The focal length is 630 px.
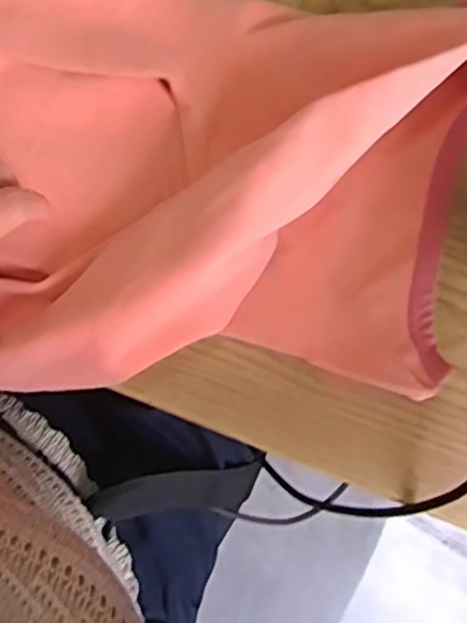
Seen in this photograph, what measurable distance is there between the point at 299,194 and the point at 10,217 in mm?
137

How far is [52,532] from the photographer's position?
266 mm

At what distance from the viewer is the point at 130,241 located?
12.60 inches

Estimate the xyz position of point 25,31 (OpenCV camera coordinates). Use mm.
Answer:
(-120, -163, 333)

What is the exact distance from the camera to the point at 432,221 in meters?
0.381

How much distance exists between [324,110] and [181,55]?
0.313 ft

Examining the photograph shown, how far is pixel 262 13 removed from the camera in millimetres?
352

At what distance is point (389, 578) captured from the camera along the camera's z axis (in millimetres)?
1219

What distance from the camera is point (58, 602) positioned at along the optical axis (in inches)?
9.55

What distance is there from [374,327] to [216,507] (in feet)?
0.832

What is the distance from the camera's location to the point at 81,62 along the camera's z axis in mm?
334

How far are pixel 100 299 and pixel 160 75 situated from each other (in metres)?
0.133

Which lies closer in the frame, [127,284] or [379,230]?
[127,284]

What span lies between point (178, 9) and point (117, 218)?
0.127 metres

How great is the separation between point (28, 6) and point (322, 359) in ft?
0.853

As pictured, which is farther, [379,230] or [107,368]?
[379,230]

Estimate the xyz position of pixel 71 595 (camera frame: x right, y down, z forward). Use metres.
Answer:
(-0.062, 0.102, 0.248)

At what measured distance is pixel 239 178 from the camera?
305mm

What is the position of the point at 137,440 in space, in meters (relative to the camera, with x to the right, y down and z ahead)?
(-0.080, 0.098, 0.524)

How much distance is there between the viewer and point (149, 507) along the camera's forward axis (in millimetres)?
499
